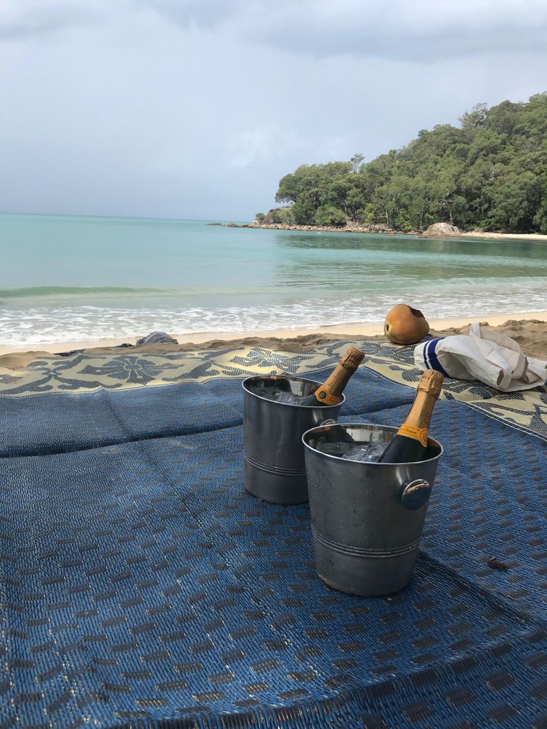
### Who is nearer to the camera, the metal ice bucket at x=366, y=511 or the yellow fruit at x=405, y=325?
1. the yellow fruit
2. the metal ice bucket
2

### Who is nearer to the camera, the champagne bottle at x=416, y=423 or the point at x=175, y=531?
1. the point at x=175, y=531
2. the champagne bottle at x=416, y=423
2

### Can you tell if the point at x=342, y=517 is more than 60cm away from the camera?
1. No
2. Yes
2

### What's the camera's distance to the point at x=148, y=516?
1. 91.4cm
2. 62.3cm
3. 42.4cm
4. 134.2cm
4

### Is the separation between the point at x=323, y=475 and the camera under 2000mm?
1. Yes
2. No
1

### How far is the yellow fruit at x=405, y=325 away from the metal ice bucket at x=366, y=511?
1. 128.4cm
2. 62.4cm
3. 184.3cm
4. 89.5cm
3

